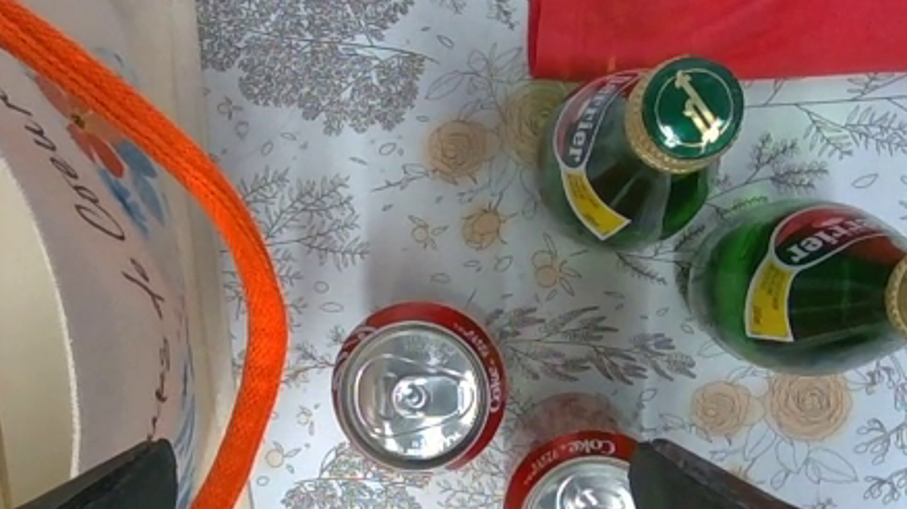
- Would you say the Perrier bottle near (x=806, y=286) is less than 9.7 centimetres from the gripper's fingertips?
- no
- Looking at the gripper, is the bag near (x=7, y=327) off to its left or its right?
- left
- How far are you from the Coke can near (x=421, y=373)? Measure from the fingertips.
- 0.138 metres
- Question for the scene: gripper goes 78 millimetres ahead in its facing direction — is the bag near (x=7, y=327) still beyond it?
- yes
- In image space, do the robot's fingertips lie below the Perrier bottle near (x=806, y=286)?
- yes
